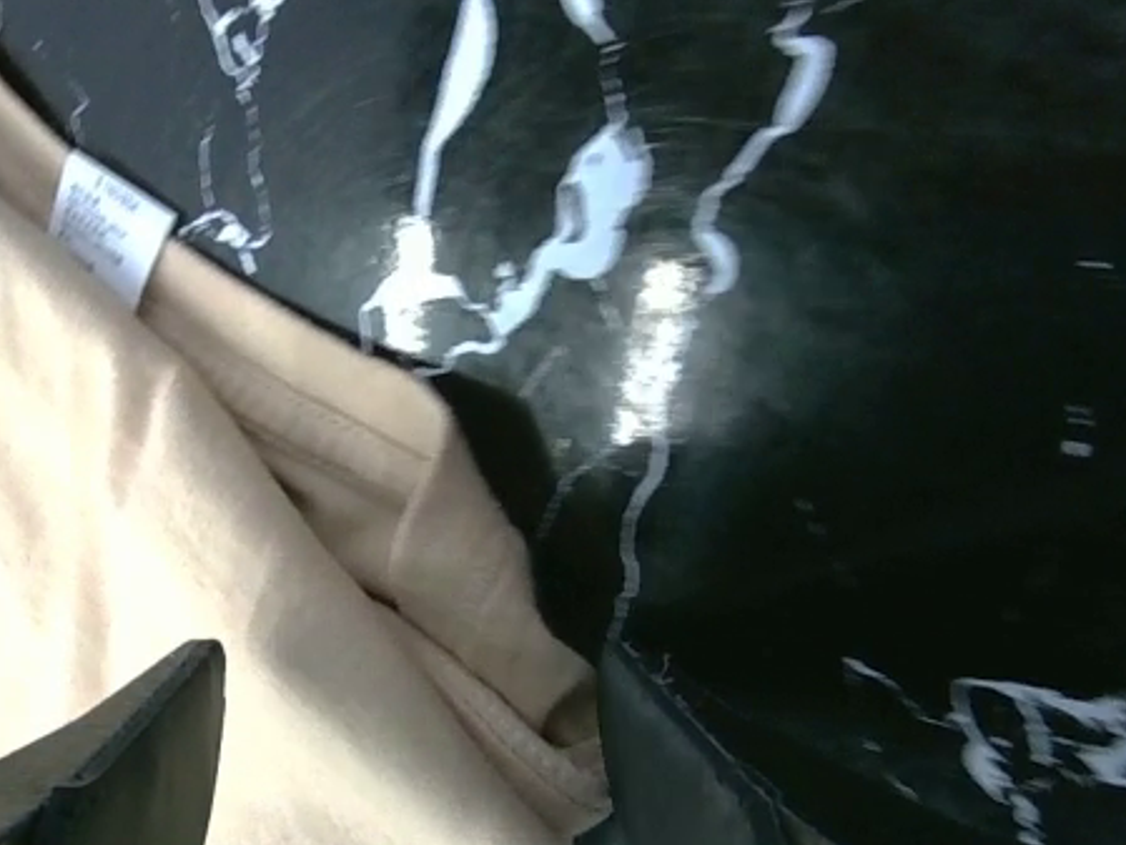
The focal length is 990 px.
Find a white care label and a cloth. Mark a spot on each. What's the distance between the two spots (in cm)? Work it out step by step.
White care label: at (106, 221), depth ≈ 19.2 cm
Cloth: at (68, 485), depth ≈ 19.6 cm
Difference across the image ≈ 5.2 cm
Depth difference = 19.6 − 19.2 = 0.4 cm
Straight-line distance = √(difference across the image² + depth difference²) = √(5.2² + 0.4²) = 5.2 cm
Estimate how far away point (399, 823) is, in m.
0.155
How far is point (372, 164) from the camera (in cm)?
15.3
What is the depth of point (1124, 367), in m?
0.100
